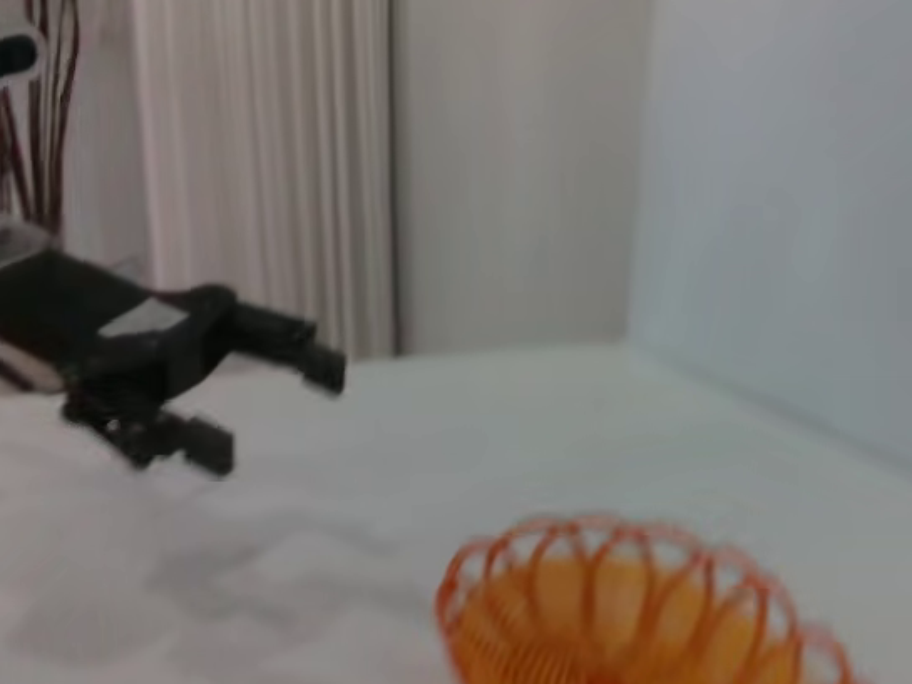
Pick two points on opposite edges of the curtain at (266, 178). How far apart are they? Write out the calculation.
True span ~ 34.4 cm
Edges: (146, 181), (390, 176)
Apparent span = sqrt((390 - 146)**2 + (181 - 176)**2) = 244 px
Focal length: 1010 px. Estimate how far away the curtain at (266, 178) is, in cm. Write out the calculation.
Depth = focal length * true span / apparent span = 1010 * 34.4 / 244 = 142.4 cm
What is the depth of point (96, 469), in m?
0.595
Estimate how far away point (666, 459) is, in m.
0.628
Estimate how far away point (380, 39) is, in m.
1.465
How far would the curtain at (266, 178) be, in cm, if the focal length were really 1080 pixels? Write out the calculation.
Depth = focal length * true span / apparent span = 1080 * 34.4 / 244 = 152.3 cm
